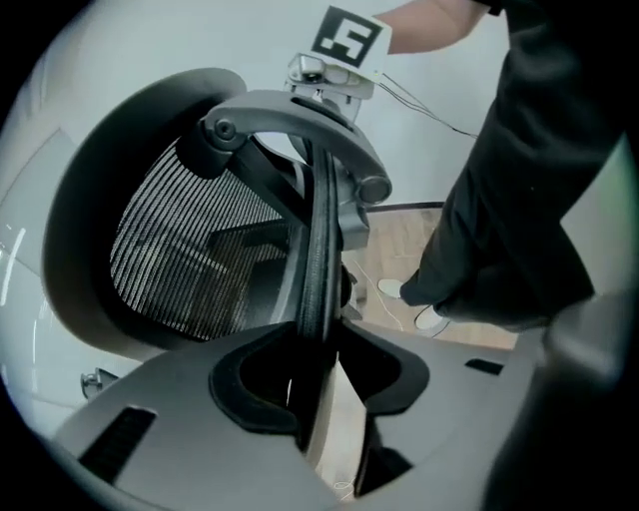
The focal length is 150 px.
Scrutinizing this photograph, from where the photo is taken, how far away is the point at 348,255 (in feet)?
3.965

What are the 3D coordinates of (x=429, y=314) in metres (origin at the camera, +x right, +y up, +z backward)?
(0.715, -0.396, -0.806)

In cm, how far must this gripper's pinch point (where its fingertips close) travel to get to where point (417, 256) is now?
116.8

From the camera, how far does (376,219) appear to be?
129.1cm

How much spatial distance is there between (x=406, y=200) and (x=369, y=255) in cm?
64.1

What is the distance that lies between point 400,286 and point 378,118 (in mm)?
1127

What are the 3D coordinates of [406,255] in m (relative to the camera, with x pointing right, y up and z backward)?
(0.667, -0.016, -1.052)

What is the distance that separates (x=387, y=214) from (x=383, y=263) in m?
0.502

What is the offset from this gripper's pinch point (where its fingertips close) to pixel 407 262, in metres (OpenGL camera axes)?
(0.651, -0.015, -0.914)

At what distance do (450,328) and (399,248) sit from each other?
69.2 centimetres

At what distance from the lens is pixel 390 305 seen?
3.070 feet

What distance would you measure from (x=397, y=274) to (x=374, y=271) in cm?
16.8

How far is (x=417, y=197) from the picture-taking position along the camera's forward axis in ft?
3.840

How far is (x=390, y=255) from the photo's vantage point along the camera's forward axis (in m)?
1.097

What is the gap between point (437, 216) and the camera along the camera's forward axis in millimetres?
1116

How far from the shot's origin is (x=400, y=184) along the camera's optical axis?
111.6 centimetres

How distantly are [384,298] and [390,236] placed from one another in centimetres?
52.1

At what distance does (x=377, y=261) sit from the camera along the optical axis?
3.620 feet

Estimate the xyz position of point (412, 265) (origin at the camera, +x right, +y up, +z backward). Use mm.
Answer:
(688, -89, -1002)

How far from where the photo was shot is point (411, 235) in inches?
43.94
